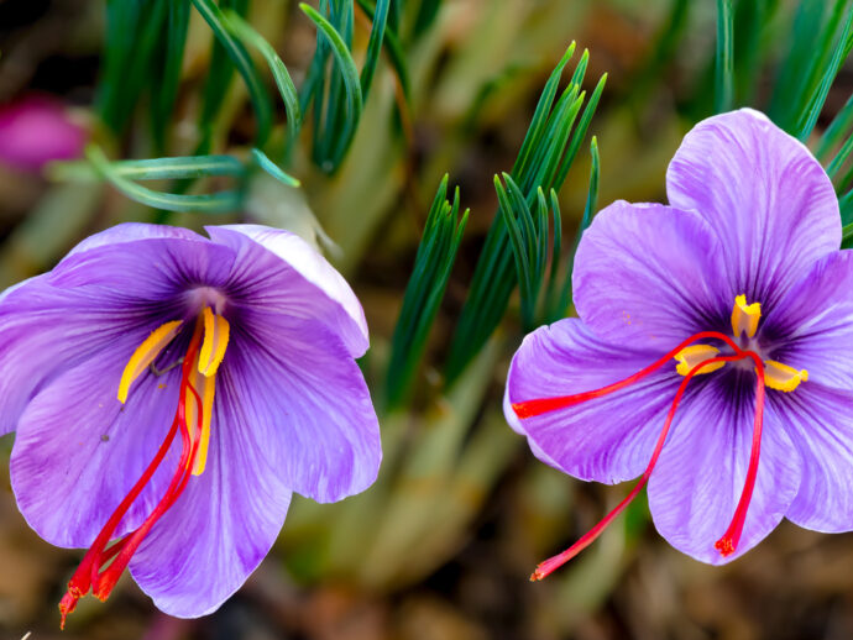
Let me check the distance from the purple crocus flower seen at (732,351) to the yellow anther seen at (207,413).
A. 4.0 centimetres
B. 6.4 centimetres
C. 2.5 centimetres
B. 6.4 centimetres
Estimate, in the real 3D scene, the distance from the point at (751,168) to the red stigma thread seen at (134,540).
A. 4.5 centimetres
B. 7.8 centimetres
B. 7.8 centimetres
Give an estimate of the distance between the point at (618,244) and the point at (89,424).
A. 10.1 centimetres
B. 6.6 centimetres
B. 6.6 centimetres
Tell me the distance from the viewpoint to the yellow anther seen at (207,413).
A. 4.1 centimetres
B. 2.2 centimetres
C. 7.9 centimetres
D. 15.1 centimetres
D. 15.1 centimetres
